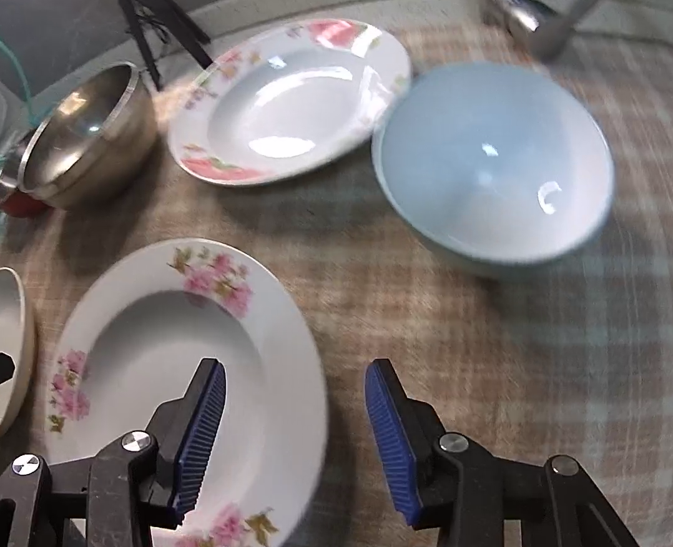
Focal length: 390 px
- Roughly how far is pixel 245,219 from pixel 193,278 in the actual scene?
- 5.5 centimetres
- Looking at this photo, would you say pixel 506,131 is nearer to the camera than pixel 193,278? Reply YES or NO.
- YES
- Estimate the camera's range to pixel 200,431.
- 8.3 centimetres
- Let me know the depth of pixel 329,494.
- 16.9 centimetres
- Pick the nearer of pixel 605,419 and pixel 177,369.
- Pixel 605,419
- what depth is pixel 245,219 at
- 24.3 centimetres
